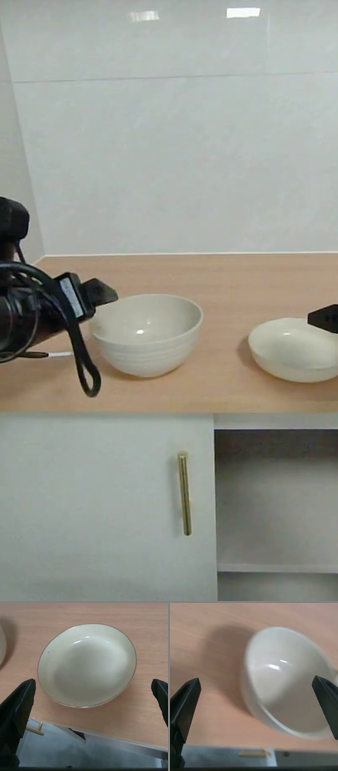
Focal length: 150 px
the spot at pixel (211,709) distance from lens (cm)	18
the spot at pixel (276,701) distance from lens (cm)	22
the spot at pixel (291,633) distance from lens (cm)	20
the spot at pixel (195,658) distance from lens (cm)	19
